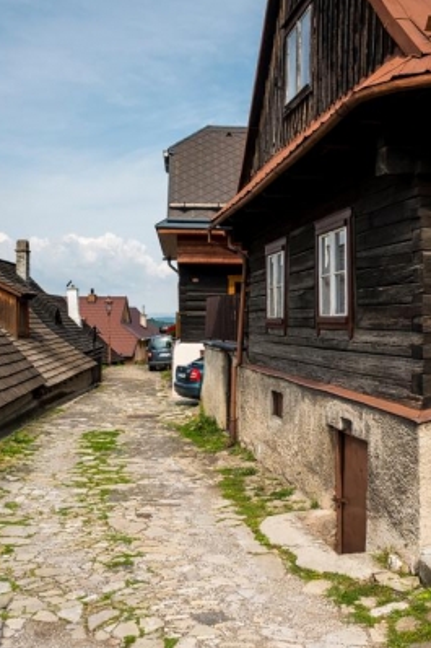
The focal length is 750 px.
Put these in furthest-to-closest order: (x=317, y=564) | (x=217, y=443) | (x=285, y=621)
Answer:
(x=217, y=443), (x=317, y=564), (x=285, y=621)

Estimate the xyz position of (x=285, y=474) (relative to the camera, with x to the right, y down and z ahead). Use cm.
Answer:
(97, 207, 1059)

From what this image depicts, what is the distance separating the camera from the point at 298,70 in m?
10.0

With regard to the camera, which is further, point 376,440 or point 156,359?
point 156,359

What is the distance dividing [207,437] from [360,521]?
291 inches

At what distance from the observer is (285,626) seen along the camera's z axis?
569 cm

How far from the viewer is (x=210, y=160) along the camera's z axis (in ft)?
79.5

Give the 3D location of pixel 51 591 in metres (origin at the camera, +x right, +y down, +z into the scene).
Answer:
(-1.38, 2.23, 6.49)

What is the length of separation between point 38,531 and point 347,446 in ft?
11.3

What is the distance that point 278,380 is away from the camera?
10.9 m

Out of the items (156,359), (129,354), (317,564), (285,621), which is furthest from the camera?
(129,354)

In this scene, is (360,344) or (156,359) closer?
(360,344)

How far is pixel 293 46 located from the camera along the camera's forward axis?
1035cm

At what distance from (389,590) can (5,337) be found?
14.8 m

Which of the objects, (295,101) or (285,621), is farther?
(295,101)

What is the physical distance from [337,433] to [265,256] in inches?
161

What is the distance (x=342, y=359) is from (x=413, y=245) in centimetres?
219

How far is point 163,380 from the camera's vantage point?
32452mm

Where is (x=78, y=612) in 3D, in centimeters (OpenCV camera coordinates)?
(-106, 223, 601)

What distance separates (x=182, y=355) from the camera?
22.8m

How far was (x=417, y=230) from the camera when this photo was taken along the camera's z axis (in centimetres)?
634

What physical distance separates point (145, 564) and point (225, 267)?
14.8 metres

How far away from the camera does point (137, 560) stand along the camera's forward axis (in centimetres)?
729
